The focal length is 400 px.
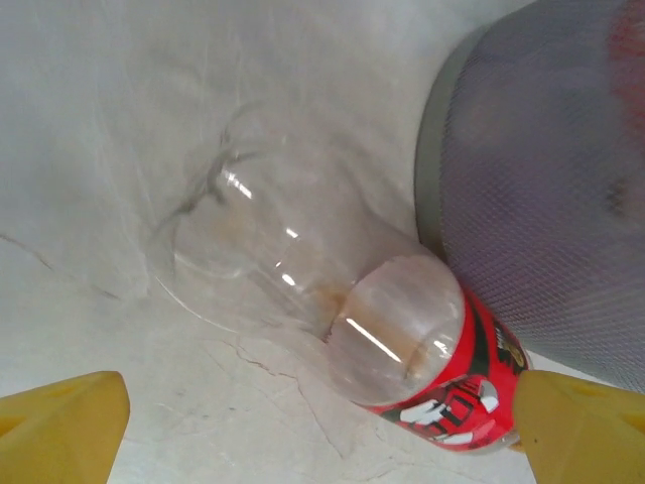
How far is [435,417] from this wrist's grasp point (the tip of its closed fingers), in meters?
0.085

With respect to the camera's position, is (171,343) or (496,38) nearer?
(171,343)

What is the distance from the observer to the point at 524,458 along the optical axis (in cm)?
32.0

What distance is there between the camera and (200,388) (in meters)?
0.165

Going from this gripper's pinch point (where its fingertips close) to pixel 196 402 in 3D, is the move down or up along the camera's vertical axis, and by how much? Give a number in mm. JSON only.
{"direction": "down", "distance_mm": 32}

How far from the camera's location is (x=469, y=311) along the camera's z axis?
0.154m

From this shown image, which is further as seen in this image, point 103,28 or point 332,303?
point 332,303

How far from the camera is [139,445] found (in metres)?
0.154

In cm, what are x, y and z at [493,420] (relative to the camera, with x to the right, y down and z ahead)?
(7.4, 7.5, 16.5)

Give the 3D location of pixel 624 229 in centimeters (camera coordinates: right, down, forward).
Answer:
(12.4, -0.6, 15.8)

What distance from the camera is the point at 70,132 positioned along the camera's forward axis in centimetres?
13.2

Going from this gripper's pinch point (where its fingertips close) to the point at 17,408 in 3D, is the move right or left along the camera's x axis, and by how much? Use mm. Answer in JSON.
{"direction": "left", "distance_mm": 55}

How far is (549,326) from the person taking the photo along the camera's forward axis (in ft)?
0.614

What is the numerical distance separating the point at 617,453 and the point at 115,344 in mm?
149

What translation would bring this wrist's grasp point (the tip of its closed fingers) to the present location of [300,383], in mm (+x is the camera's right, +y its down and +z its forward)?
(-9, 33, 100)

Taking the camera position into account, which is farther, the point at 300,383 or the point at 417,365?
the point at 300,383

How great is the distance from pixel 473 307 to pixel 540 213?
0.064 metres

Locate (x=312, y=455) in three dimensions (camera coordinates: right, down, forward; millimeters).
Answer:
(-2, 108, 201)

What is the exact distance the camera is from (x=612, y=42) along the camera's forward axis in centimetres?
16.7

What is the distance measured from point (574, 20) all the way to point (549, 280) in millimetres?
124

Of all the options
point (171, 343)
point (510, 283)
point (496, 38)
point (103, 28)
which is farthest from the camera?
point (496, 38)

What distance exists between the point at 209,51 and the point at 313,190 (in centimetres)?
7.2

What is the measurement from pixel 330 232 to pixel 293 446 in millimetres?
107

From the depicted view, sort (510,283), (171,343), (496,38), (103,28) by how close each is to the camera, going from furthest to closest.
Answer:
(496,38)
(510,283)
(171,343)
(103,28)

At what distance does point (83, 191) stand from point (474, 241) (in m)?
0.176

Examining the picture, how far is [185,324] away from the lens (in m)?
0.160

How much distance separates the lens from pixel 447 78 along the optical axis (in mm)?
226
